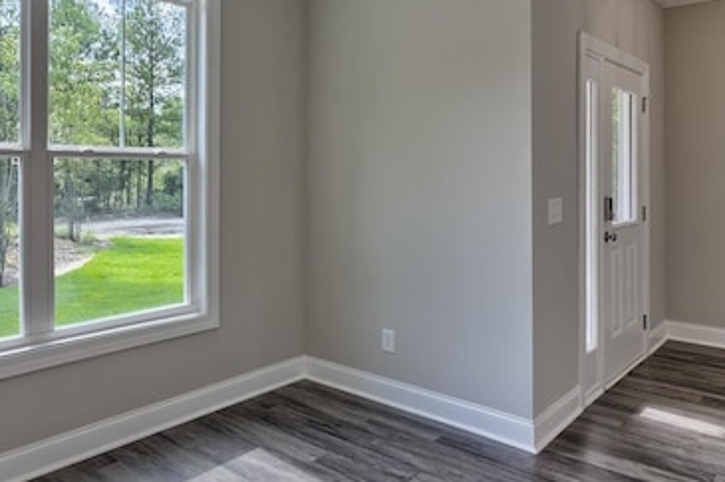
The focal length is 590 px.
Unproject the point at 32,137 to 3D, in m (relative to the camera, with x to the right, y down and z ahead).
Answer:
(-1.50, -0.47, 2.54)

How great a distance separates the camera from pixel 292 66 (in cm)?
378

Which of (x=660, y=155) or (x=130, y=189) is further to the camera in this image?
(x=660, y=155)

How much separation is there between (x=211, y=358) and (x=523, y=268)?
5.86 feet

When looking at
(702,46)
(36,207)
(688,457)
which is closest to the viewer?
(36,207)

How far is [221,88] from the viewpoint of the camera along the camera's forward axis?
10.9ft

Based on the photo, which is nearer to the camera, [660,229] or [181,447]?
[181,447]

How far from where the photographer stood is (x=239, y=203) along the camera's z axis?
11.5 feet

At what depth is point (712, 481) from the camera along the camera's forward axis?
2834mm

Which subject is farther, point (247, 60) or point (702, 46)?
point (702, 46)

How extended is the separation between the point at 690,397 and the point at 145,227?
337 centimetres

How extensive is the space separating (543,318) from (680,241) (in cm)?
257

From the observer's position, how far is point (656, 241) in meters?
4.86

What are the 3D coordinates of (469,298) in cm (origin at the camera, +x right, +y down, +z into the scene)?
(55, 30, 324)

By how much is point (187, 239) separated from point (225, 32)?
3.98 ft

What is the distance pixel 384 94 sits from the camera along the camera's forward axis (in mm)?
3486

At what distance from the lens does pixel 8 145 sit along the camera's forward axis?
8.12 feet

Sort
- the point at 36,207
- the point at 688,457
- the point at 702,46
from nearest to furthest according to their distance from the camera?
the point at 36,207 → the point at 688,457 → the point at 702,46

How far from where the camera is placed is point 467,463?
2.90 meters

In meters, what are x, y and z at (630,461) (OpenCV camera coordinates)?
(1.24, 1.03, 2.98)

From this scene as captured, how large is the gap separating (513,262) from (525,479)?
99 cm

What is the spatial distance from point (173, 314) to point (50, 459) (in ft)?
3.00

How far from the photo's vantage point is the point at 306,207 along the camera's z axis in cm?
396
